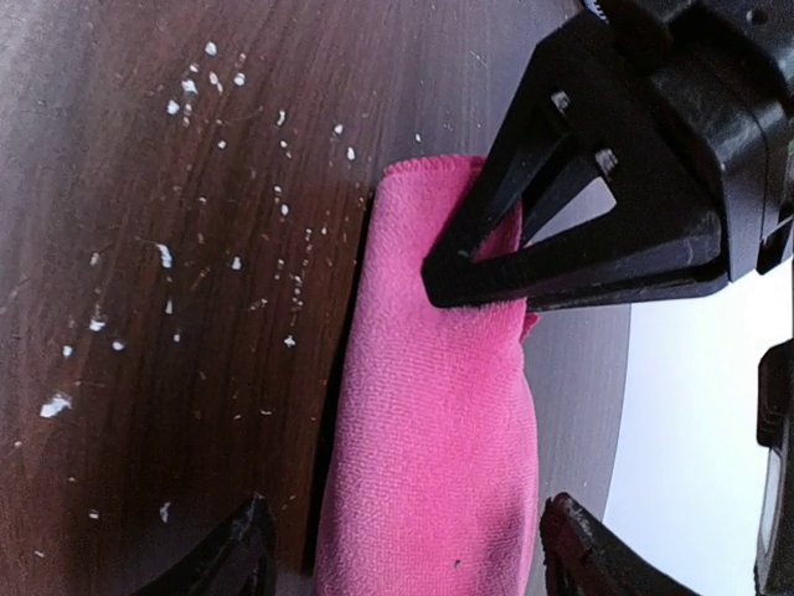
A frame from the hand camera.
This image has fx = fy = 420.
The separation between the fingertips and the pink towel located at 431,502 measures 0.3 in.
